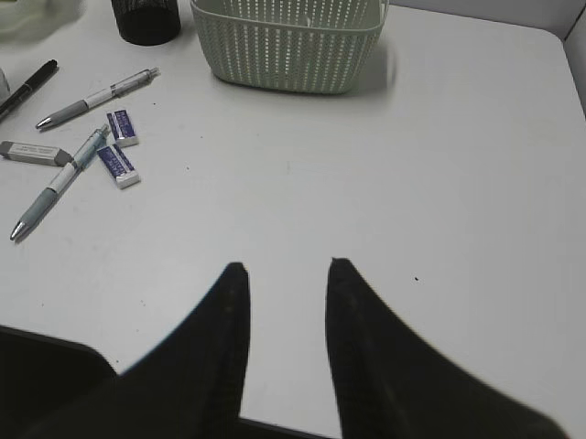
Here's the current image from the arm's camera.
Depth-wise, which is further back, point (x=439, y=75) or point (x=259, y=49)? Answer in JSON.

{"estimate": "point (x=439, y=75)"}

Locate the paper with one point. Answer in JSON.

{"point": null}

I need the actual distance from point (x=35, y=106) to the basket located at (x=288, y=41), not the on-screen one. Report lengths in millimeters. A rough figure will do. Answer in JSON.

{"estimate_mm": 276}

